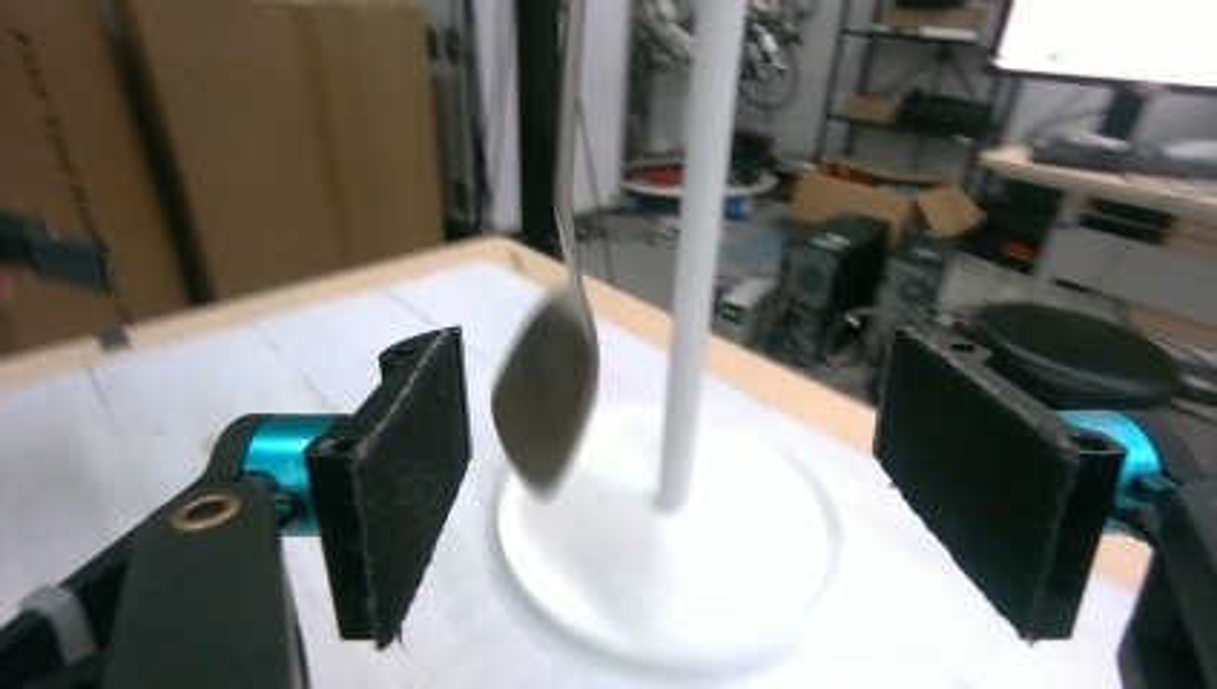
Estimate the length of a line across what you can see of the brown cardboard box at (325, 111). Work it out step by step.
True size: about 74.4 cm
Edge pixels: (174, 149), (427, 86)
Apparent size = sqrt((427 - 174)^2 + (149 - 86)^2) = 261 px
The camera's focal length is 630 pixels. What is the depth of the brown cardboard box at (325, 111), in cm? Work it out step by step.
Depth = focal length * true size / apparent size = 630 * 74.4 / 261 = 179.6 cm
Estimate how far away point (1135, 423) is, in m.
0.073
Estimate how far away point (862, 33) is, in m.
2.981
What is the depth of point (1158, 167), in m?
1.316
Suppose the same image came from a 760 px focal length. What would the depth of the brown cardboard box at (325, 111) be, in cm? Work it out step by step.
Depth = focal length * true size / apparent size = 760 * 74.4 / 261 = 216.6 cm
